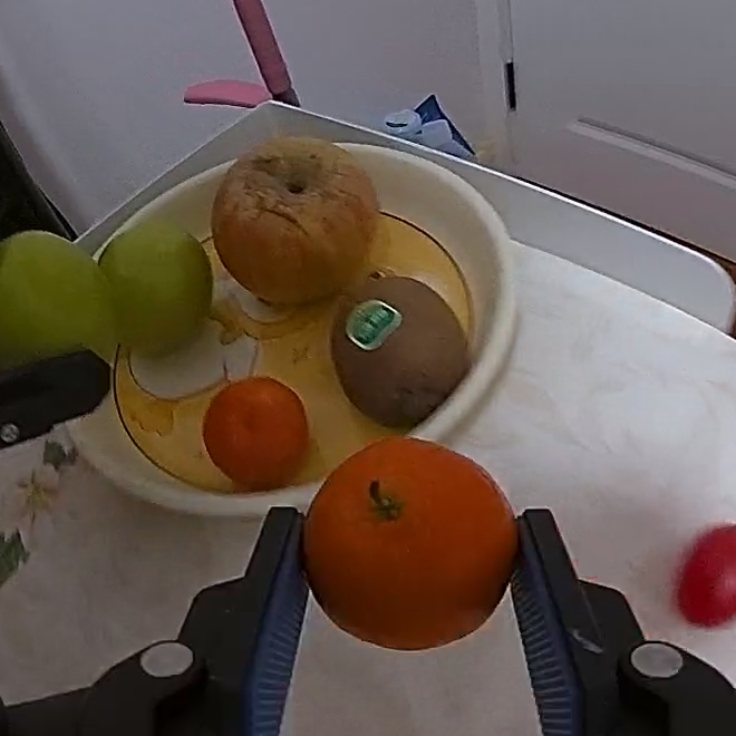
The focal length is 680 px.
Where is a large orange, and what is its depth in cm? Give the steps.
Pixel: (410, 543)
Edges: (309, 511), (507, 577)
Apparent span = √((507 − 309)² + (577 − 511)²) = 209 px
Actual span ≈ 3.4 cm
Depth = focal length × actual span ÷ apparent span = 680 × 3.4 ÷ 209 = 11.1 cm
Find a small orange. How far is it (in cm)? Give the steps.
Pixel: (255, 423)
Edges: (202, 433), (308, 433)
Apparent span = 308 − 202 = 106 px
Actual span ≈ 3.8 cm
Depth = focal length × actual span ÷ apparent span = 680 × 3.8 ÷ 106 = 24.4 cm
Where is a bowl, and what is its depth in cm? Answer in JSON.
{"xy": [416, 191], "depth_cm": 31.7}
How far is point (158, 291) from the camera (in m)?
0.270
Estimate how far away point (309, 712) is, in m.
0.200
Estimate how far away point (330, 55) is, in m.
0.997
